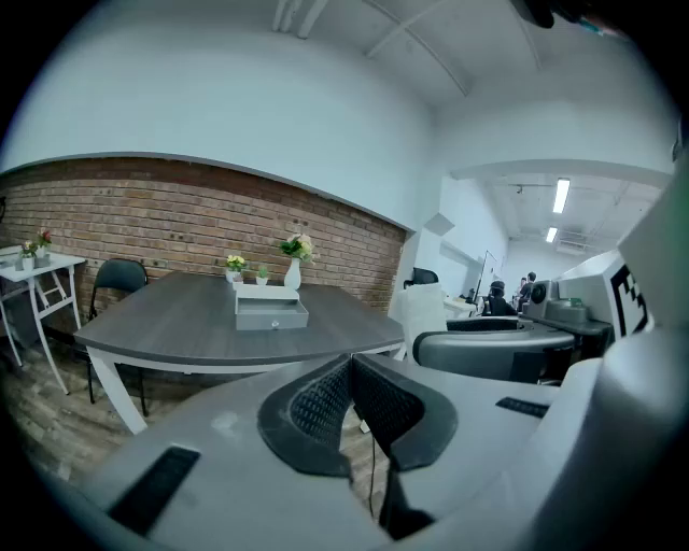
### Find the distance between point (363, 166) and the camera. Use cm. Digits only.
110.3

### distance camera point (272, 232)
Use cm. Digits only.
100.8

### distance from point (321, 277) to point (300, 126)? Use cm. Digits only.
107.9

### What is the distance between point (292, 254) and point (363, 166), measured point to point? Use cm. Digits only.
85.9

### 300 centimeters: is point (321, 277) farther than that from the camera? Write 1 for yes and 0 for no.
0

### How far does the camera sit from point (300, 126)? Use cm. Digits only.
80.5

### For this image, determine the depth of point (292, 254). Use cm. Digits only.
92.4

